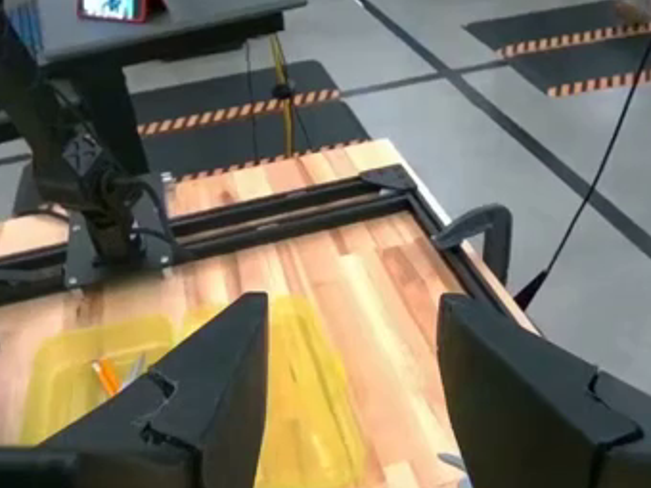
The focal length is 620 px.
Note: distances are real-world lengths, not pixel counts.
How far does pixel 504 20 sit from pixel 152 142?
6.989ft

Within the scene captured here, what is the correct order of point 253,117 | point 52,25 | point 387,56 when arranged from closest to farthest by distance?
point 52,25, point 253,117, point 387,56

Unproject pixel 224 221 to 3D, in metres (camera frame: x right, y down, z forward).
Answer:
(-0.131, -0.030, 0.800)

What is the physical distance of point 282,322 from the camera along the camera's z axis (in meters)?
0.66

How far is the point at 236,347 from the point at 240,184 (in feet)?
2.67

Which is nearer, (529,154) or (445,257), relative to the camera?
(445,257)

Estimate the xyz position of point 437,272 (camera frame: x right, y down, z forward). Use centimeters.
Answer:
(12.5, 3.1, 70.8)

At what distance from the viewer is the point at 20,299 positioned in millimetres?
717

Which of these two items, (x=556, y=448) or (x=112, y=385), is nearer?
(x=556, y=448)

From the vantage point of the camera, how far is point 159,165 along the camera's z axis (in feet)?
8.05

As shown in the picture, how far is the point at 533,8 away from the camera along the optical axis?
11.841 feet

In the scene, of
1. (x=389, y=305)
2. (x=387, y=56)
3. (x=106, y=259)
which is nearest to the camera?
(x=389, y=305)

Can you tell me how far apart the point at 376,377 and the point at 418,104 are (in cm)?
234.8

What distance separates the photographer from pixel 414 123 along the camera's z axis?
2.65m

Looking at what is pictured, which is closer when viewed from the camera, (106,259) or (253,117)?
(106,259)

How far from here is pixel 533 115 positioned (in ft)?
8.64

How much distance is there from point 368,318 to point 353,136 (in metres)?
2.02

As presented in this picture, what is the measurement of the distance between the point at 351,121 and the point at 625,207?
1157 millimetres

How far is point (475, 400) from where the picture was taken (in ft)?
0.30

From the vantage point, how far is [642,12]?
133.16 inches

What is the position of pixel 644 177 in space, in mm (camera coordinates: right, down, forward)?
(1129, -240, 2228)

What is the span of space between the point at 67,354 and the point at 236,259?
0.711 feet

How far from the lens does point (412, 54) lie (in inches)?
127.48
